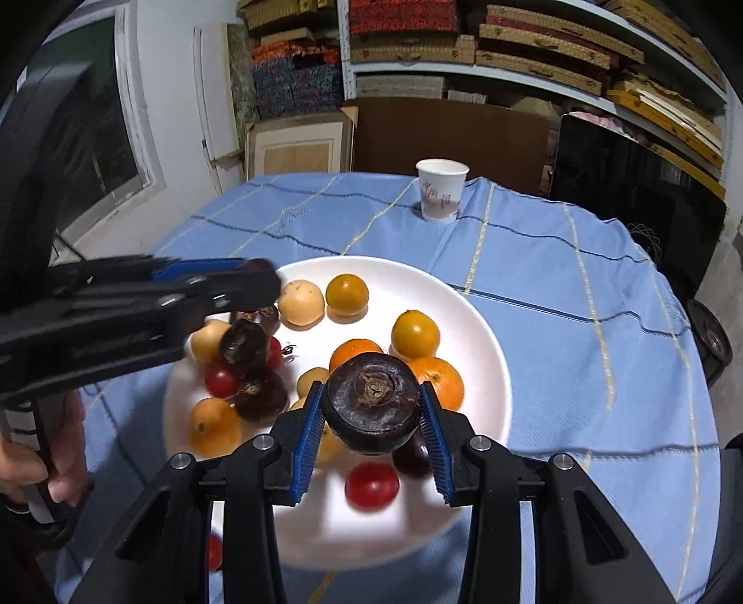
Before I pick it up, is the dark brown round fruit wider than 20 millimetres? Yes.
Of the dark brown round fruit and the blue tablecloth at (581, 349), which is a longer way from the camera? the blue tablecloth
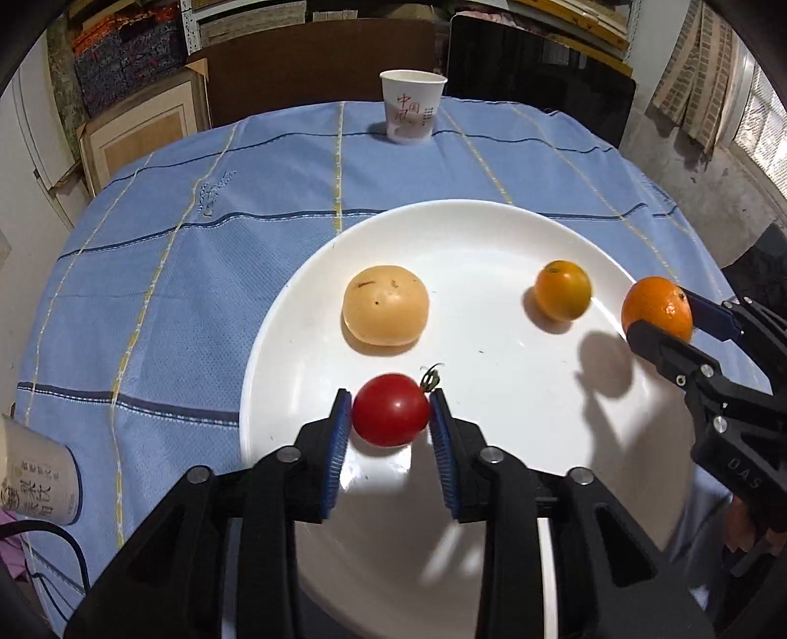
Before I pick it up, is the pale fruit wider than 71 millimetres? No.
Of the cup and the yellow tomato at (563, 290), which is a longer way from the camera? the cup
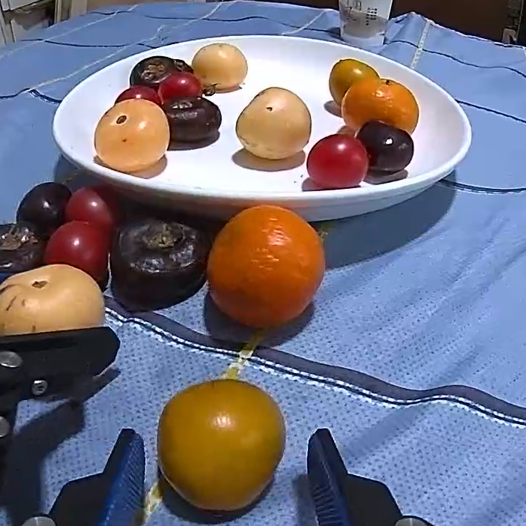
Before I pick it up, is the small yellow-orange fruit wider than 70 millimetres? No.
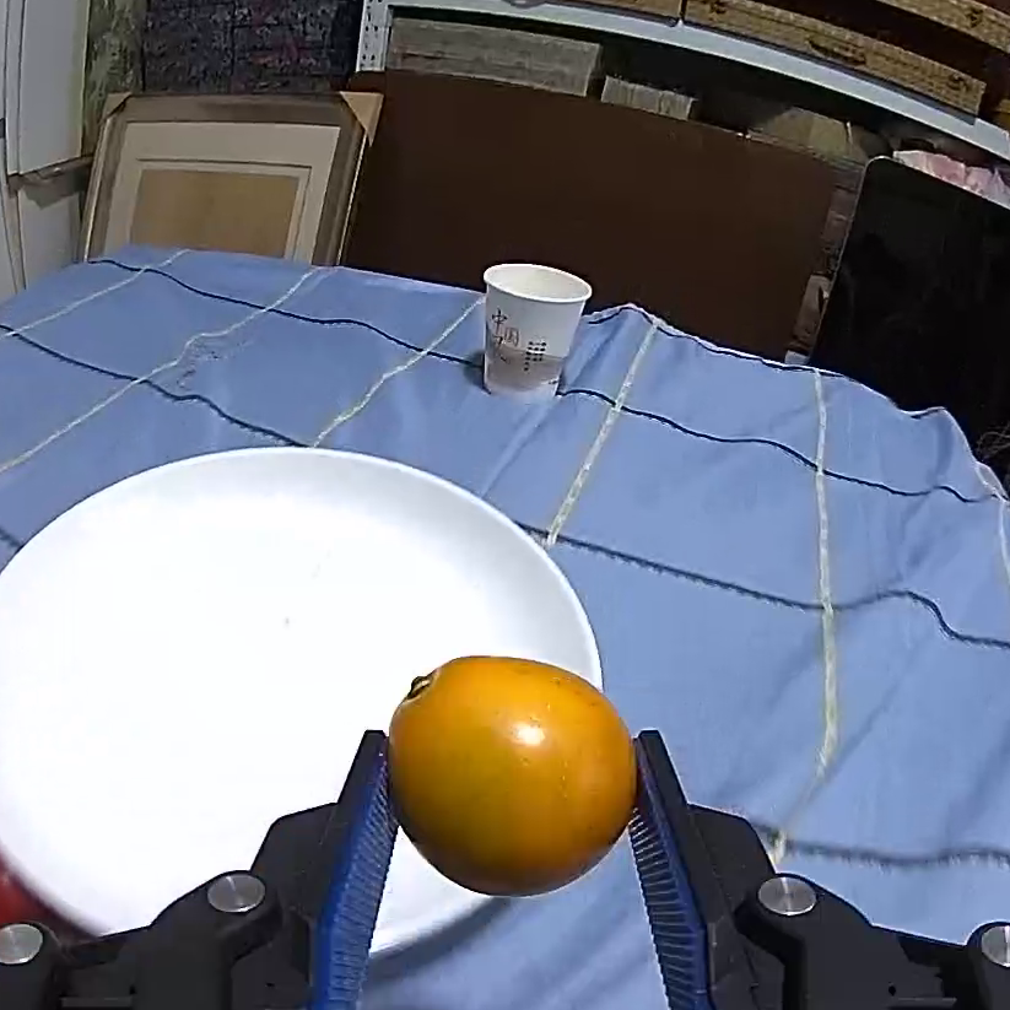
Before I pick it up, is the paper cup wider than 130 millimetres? No.
